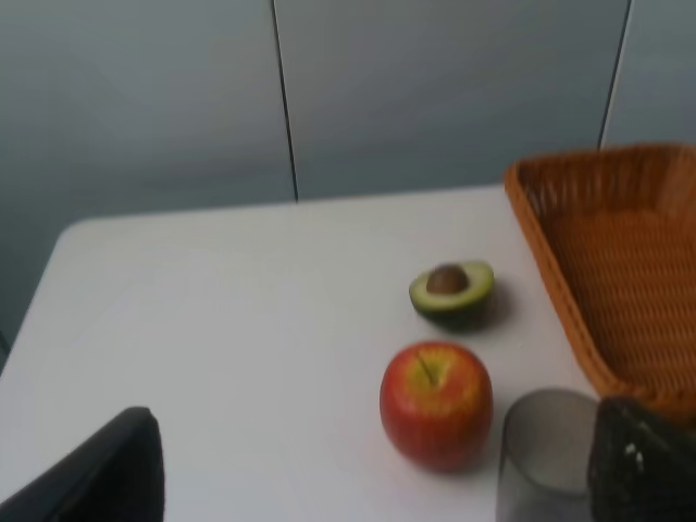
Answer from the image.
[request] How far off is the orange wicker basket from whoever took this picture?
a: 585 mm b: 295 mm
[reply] a
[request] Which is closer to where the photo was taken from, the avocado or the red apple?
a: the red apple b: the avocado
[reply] a
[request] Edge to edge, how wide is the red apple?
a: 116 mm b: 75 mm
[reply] b
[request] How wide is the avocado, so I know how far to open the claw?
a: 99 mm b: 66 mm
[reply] b
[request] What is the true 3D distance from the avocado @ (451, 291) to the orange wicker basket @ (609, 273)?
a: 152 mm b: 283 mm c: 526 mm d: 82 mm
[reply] a
